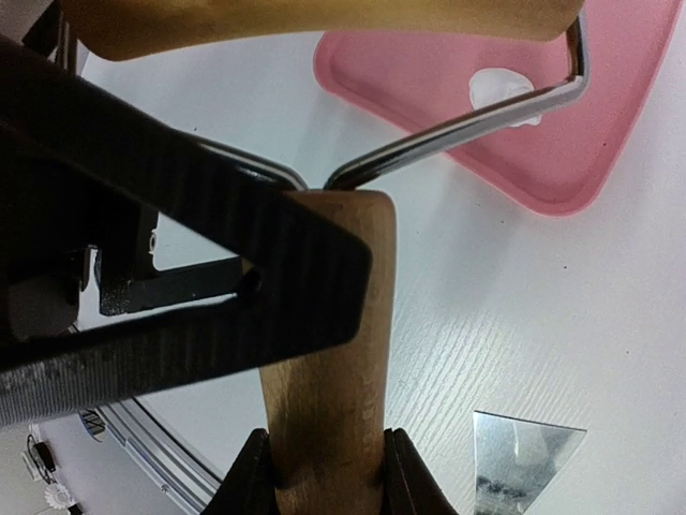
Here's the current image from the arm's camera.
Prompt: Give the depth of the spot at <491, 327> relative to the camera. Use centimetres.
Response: 22.2 centimetres

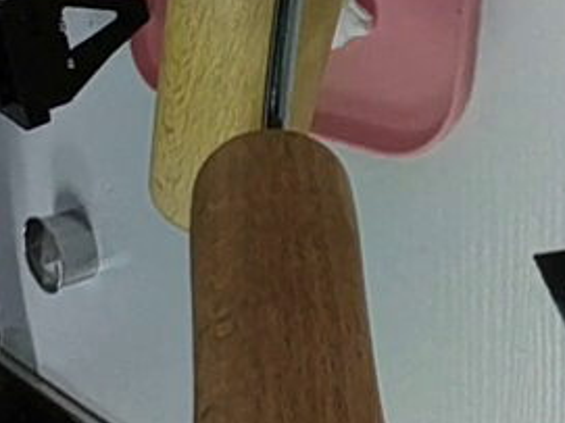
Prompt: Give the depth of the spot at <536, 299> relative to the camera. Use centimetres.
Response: 29.2 centimetres

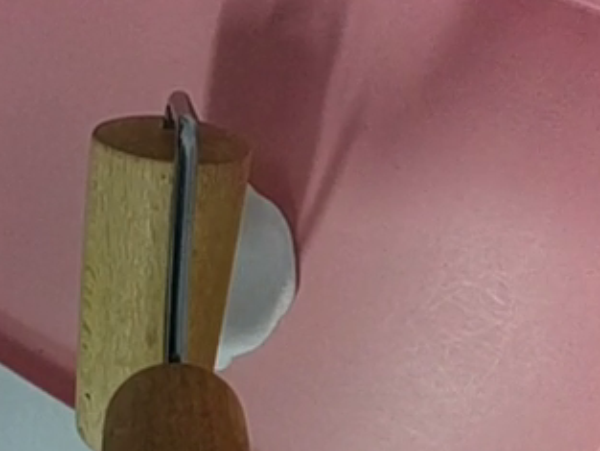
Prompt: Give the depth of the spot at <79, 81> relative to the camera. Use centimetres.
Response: 23.9 centimetres

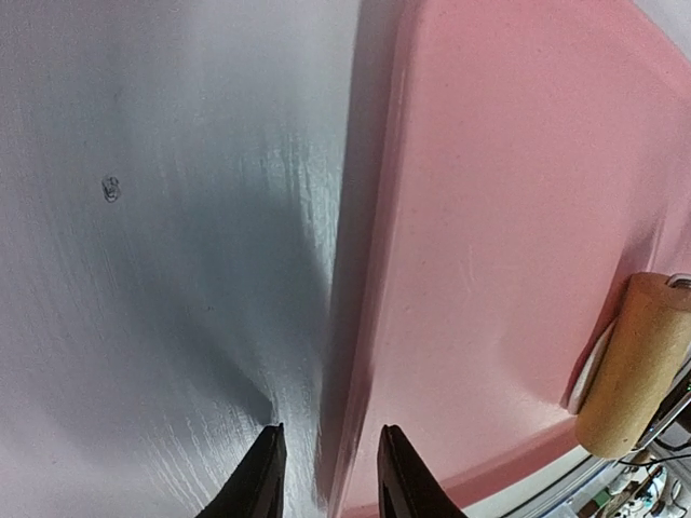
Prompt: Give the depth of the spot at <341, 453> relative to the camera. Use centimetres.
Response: 11.4 centimetres

